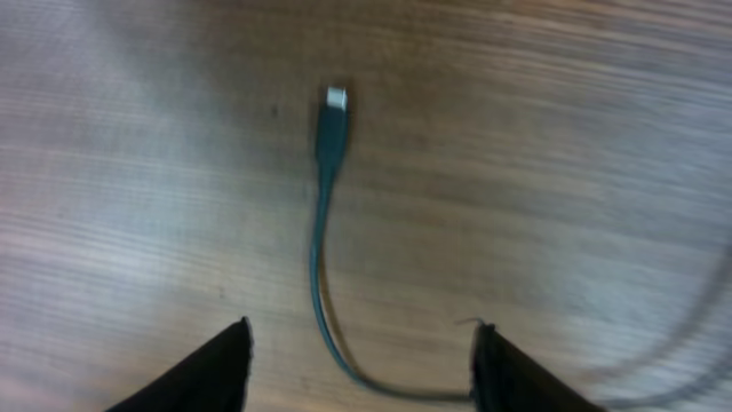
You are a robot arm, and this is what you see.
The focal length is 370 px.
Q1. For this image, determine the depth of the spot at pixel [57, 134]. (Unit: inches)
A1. 6.5 inches

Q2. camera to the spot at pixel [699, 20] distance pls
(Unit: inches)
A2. 5.0 inches

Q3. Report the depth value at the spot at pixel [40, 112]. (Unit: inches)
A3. 6.4 inches

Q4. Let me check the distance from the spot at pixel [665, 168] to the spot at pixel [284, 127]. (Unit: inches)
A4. 6.1 inches

